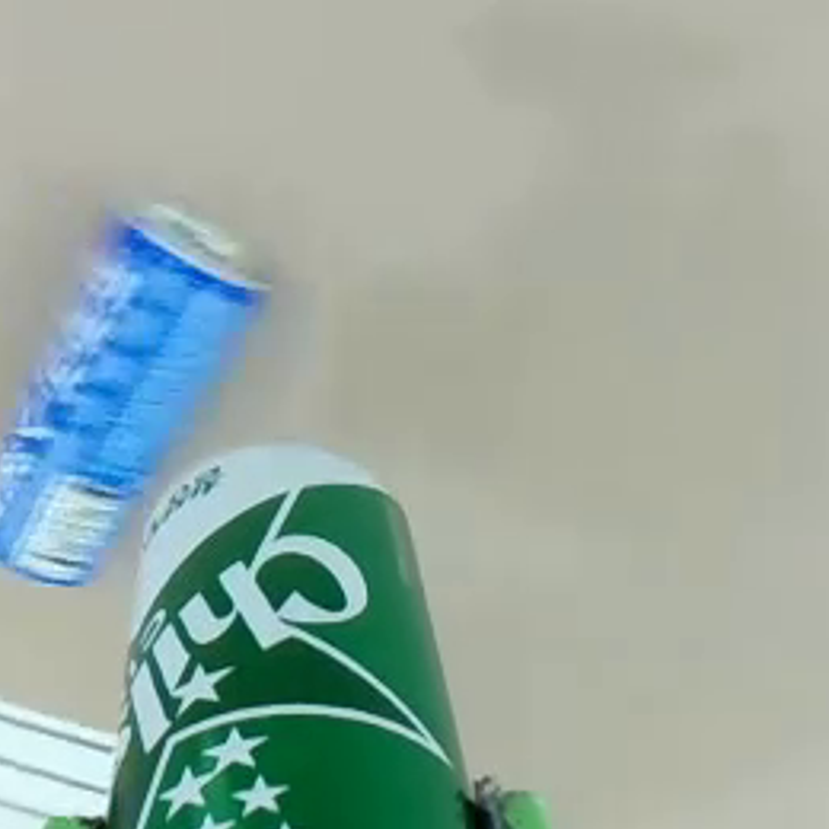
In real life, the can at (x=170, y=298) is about 14cm long.
